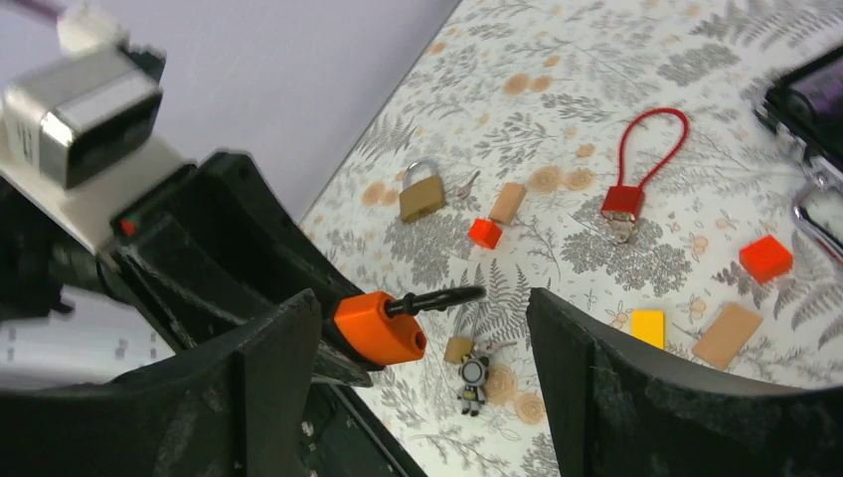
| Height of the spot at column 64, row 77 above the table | 39 centimeters |
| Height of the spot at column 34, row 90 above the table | 40 centimeters |
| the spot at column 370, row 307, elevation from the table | 26 centimeters |
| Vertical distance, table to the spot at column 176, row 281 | 33 centimeters |
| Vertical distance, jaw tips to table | 29 centimeters |
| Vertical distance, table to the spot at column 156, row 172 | 35 centimeters |
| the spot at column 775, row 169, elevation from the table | 0 centimeters |
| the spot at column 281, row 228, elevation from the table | 29 centimeters |
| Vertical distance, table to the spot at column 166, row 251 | 34 centimeters |
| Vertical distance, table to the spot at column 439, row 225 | 0 centimeters |
